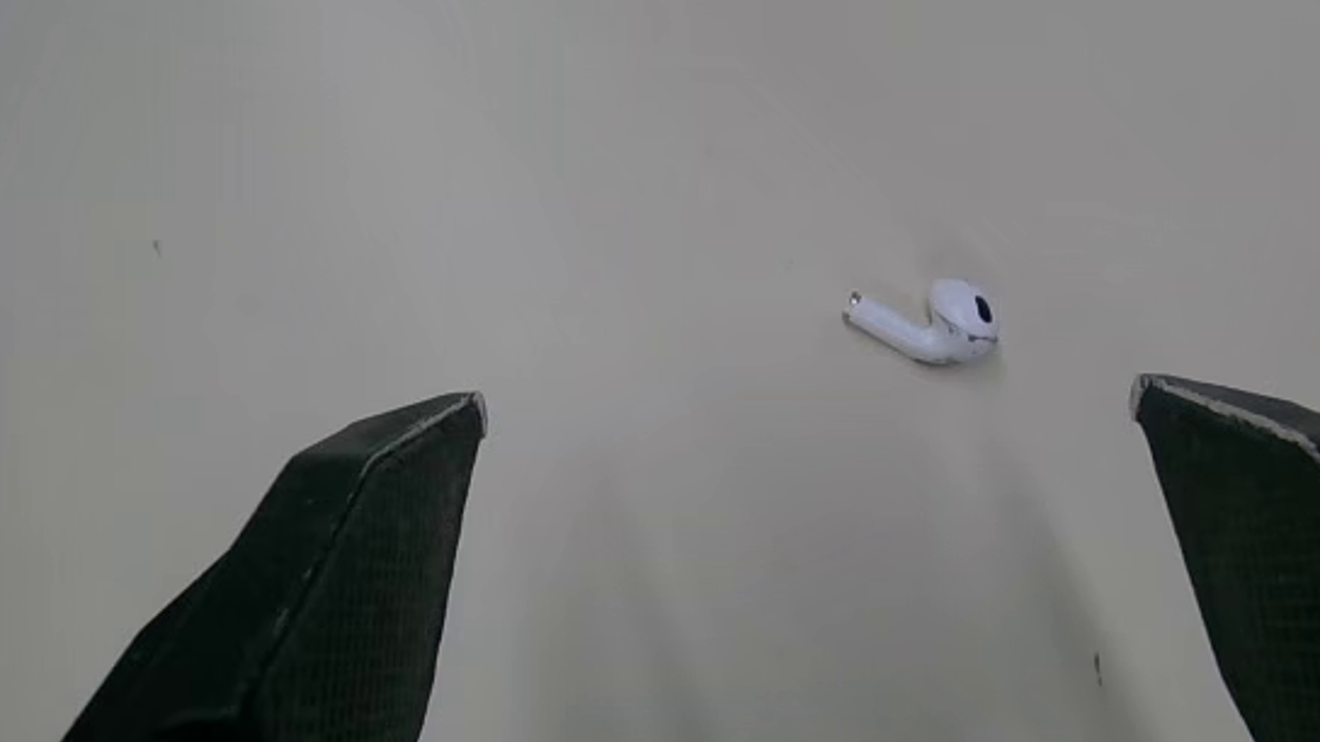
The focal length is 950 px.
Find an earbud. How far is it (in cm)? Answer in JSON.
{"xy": [964, 328], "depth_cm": 18.3}
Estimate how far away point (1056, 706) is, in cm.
15.9
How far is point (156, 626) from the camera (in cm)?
6.2
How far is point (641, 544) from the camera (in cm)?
17.0
